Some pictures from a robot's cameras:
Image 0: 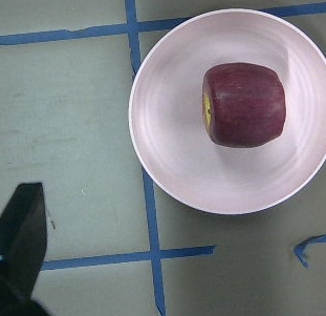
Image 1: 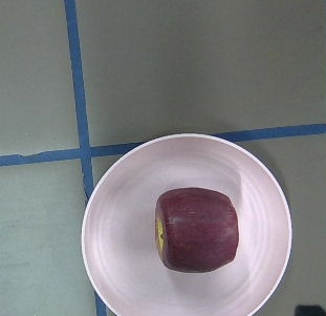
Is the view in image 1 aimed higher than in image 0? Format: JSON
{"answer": "yes"}
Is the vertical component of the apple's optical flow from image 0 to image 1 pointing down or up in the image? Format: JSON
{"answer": "down"}
